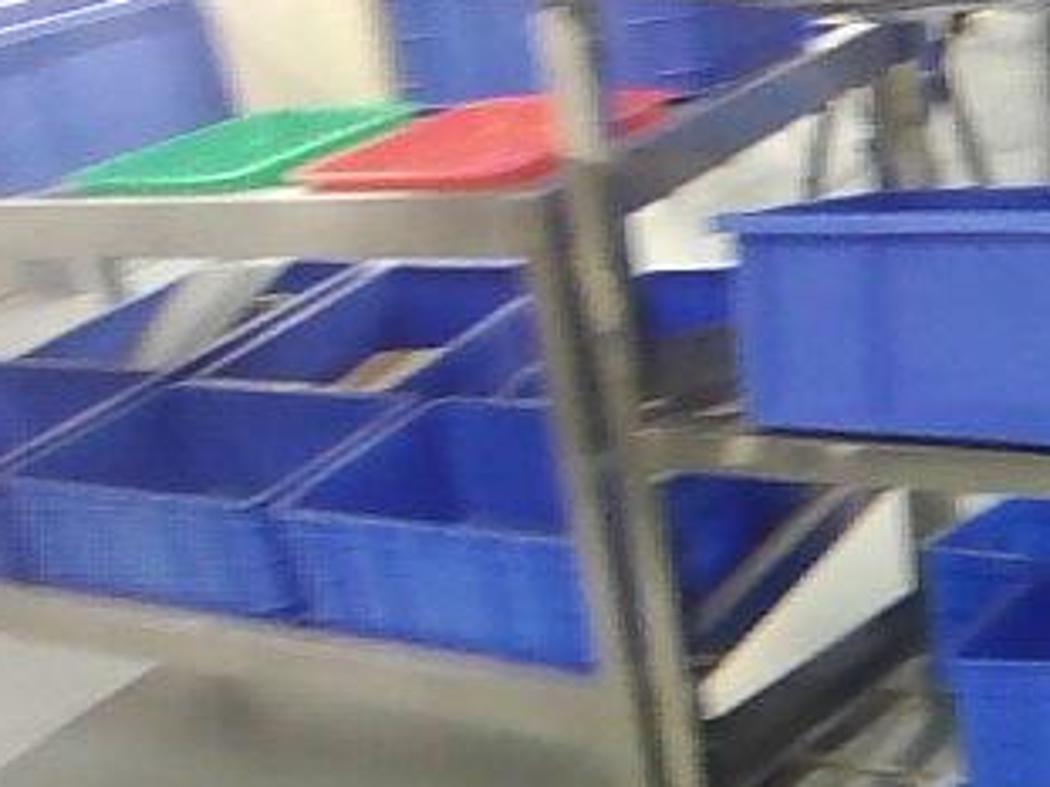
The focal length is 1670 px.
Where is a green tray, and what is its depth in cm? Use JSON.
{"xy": [177, 170], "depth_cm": 175.0}
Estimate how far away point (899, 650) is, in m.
2.00
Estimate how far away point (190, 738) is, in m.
2.48
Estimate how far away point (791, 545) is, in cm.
185.2
